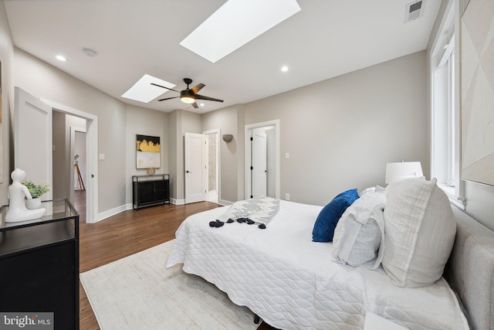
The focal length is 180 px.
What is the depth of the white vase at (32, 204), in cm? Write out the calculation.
Edge pixels: (25, 203), (41, 203)
True size ≈ 11.2 cm
Size in pixels = 41 - 25 = 16 px
Depth = focal length × true size / size in pixels = 180 × 11.2 / 16 = 126.0 cm
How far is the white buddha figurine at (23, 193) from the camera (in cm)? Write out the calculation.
Edge pixels: (18, 168), (18, 222)
True size ≈ 35.7 cm
Size in pixels = 222 - 168 = 54 px
Depth = focal length × true size / size in pixels = 180 × 35.7 / 54 = 119.0 cm
